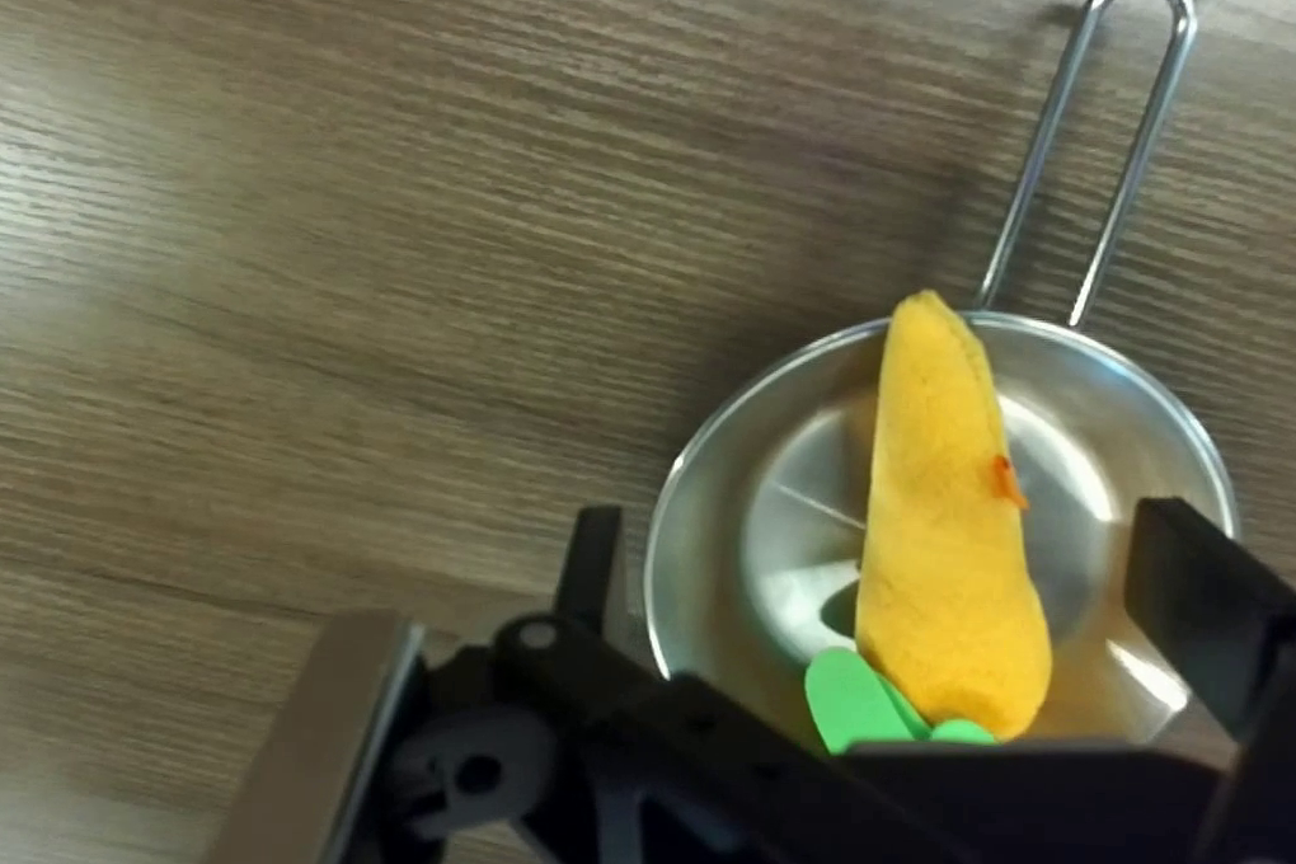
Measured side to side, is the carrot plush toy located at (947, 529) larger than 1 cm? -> yes
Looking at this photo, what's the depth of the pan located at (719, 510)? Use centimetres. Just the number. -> 23.4
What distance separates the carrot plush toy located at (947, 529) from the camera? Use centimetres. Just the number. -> 20.2
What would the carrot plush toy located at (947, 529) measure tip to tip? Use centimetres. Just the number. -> 9.3
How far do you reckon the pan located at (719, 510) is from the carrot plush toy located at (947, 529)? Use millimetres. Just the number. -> 59
